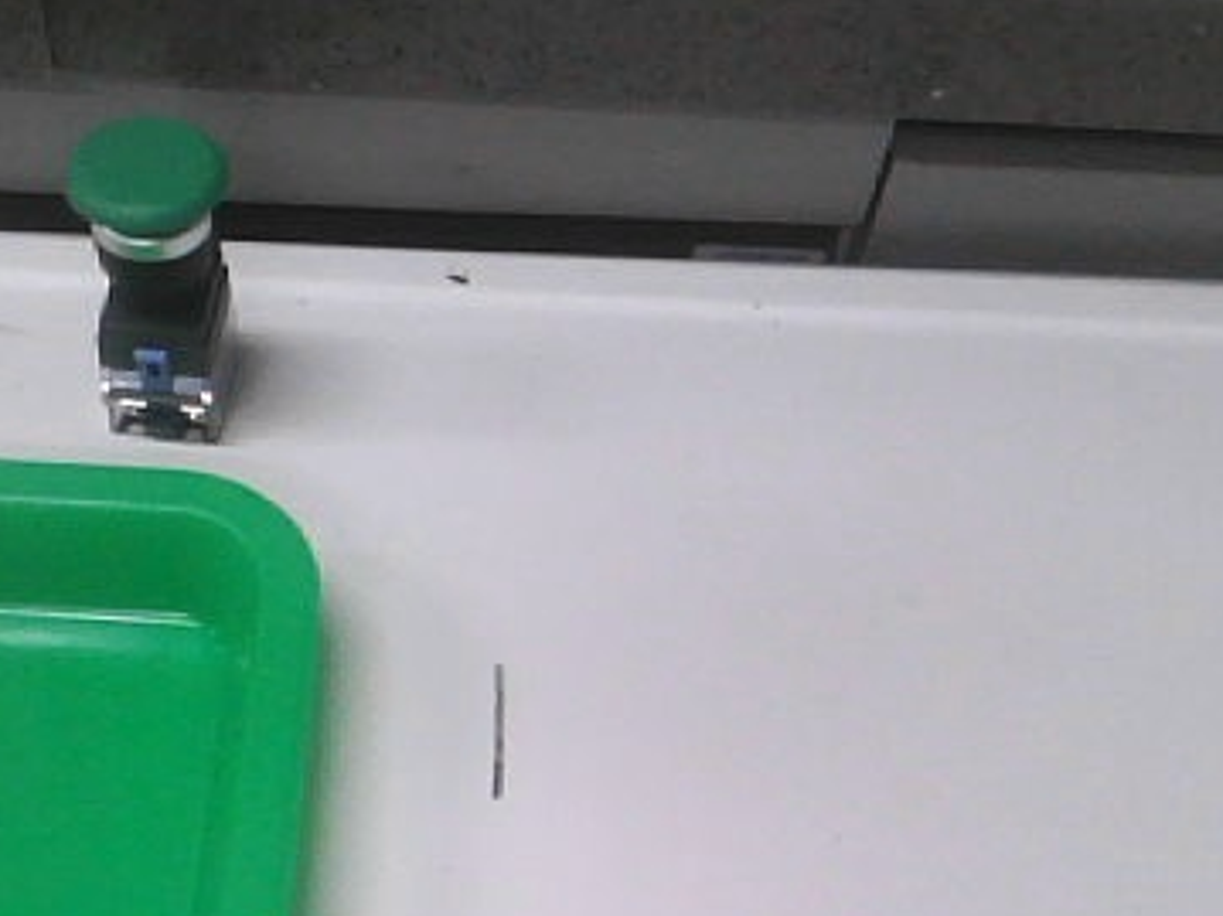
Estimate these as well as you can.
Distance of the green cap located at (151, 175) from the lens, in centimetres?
Roughly 38.9 centimetres
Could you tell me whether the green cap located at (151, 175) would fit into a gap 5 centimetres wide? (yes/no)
Yes
